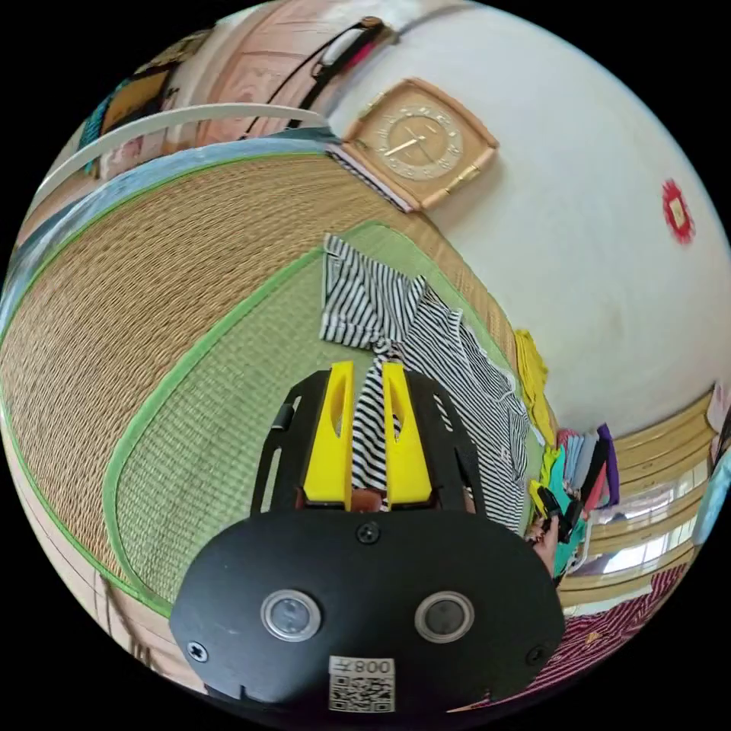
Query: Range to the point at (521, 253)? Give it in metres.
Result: Roughly 0.727 m.
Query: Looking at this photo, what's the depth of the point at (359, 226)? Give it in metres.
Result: Roughly 0.458 m.
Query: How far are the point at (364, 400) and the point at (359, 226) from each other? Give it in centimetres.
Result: Roughly 43.1 cm.
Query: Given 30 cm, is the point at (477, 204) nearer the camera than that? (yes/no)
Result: No.
